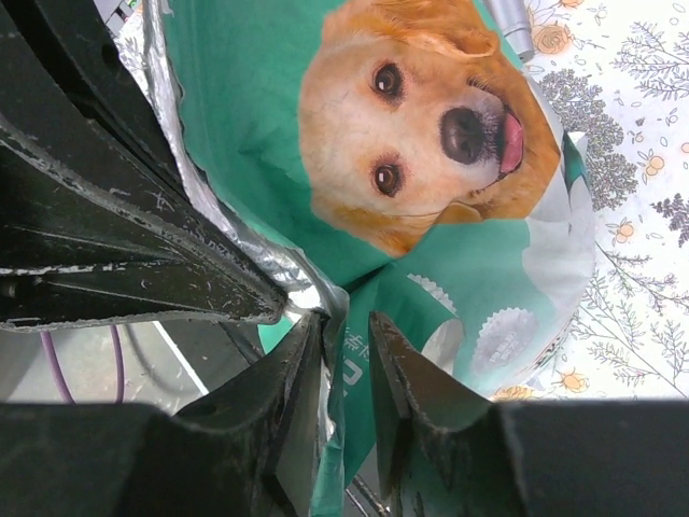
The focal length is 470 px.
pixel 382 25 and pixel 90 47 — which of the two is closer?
pixel 90 47

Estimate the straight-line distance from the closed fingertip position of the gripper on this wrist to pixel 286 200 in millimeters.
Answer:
54

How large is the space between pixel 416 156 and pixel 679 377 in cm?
33.3

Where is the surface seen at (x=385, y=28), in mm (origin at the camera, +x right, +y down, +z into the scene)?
(15, -85, 172)

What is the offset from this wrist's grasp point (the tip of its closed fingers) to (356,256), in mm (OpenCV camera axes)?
(5, -21, 38)

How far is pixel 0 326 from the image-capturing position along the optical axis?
124mm

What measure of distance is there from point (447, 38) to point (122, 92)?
12.2 cm

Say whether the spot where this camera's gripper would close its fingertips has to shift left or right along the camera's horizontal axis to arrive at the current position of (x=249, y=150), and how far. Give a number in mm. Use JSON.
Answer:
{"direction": "left", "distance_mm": 33}

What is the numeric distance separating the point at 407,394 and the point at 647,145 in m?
0.403

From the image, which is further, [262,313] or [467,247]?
[467,247]

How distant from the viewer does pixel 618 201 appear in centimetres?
38.7

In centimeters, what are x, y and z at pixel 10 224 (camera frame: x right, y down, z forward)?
(-8.5, -0.9, 11.8)

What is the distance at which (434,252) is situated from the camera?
197 millimetres

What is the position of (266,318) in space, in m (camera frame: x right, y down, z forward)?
(-0.024, 0.018, 0.144)

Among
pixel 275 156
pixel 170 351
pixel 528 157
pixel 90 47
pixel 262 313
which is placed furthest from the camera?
pixel 170 351

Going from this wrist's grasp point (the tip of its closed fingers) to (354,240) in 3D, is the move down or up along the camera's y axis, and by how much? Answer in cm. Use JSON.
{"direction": "up", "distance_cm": 2.7}

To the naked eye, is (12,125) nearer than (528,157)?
Yes

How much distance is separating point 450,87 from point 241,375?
14.0 cm

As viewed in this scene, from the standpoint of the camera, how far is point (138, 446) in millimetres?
32

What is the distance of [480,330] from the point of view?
214 millimetres

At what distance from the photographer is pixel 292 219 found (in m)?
0.179

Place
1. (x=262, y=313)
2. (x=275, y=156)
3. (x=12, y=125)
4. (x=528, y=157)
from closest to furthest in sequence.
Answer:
1. (x=12, y=125)
2. (x=262, y=313)
3. (x=275, y=156)
4. (x=528, y=157)

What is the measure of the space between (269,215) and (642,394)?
36.0 centimetres

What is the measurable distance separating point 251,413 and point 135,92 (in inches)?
3.47

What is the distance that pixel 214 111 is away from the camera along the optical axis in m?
0.147

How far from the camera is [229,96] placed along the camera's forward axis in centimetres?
15.3

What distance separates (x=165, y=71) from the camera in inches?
4.81
